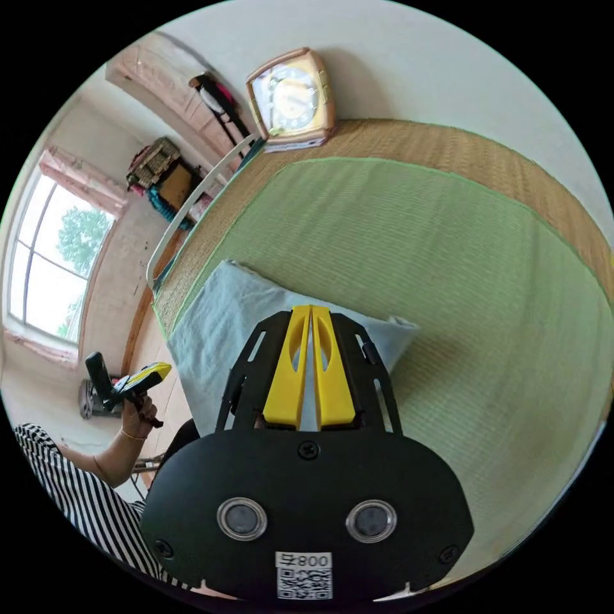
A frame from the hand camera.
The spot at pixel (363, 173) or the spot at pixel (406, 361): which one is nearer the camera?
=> the spot at pixel (406, 361)
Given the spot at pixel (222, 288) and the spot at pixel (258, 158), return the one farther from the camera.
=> the spot at pixel (258, 158)
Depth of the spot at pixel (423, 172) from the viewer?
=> 275 millimeters
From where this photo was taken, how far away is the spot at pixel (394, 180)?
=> 303 millimeters
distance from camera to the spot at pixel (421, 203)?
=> 266 millimeters
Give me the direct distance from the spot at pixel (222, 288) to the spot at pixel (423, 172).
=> 512 millimeters
